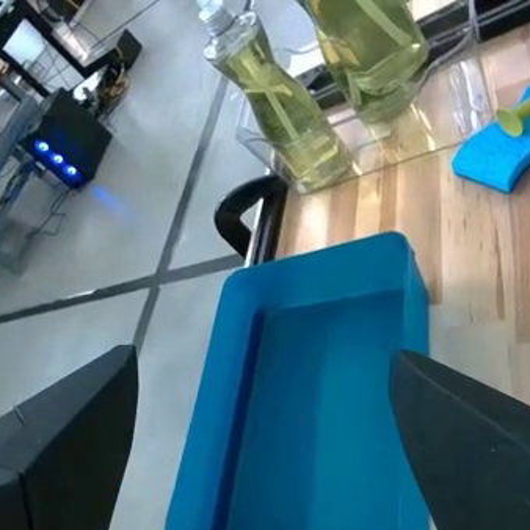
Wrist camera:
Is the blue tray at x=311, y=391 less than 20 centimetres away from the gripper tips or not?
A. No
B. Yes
A
